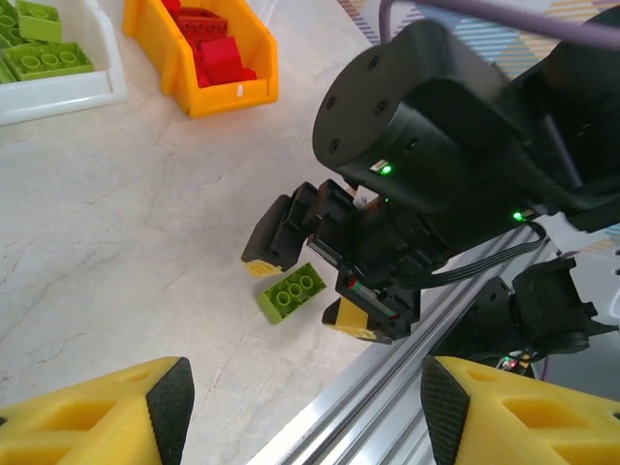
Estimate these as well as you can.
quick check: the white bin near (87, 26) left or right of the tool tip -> Left.
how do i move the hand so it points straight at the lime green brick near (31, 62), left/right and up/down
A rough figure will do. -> Left: 25 centimeters; up: 6 centimeters.
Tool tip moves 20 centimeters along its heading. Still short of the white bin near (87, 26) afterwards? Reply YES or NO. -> YES.
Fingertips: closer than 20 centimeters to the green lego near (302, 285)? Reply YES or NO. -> NO.
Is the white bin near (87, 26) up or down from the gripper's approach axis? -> Up.
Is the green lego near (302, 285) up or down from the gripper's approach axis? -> Down.
